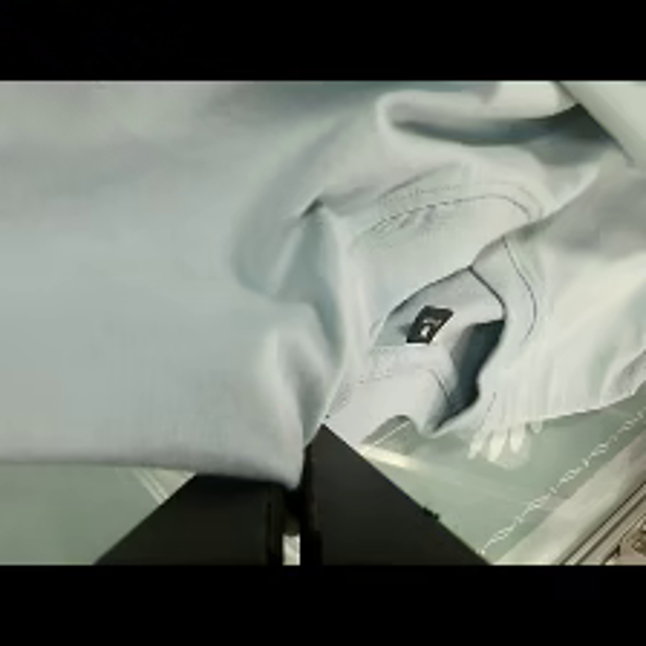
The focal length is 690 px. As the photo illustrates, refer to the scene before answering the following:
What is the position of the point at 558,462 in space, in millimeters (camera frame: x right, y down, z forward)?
(149, 75, 402)

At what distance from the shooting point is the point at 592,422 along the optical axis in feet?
1.36

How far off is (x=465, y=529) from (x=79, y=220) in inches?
10.58

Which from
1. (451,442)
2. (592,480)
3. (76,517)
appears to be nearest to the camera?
(76,517)

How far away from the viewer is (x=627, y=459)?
18.39 inches

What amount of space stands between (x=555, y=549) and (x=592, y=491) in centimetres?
4.5

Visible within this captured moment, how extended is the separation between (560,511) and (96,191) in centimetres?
36.1

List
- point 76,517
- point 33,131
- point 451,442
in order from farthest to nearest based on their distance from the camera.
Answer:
point 451,442 → point 76,517 → point 33,131

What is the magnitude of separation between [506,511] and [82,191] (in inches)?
11.84

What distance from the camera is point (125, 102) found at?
17.0 cm

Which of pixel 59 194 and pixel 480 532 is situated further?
pixel 480 532

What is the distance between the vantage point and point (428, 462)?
319 mm

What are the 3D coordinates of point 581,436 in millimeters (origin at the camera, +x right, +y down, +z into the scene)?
(166, 61, 410)

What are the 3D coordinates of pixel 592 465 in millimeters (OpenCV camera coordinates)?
(183, 83, 434)

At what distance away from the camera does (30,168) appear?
0.16 meters

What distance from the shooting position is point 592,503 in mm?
453

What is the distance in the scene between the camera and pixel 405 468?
30.9cm

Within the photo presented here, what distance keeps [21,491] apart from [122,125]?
0.328ft

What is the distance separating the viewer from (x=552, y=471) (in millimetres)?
400

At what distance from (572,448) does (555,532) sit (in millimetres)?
60

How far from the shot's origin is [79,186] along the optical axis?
0.554 feet

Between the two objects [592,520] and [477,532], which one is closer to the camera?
[477,532]
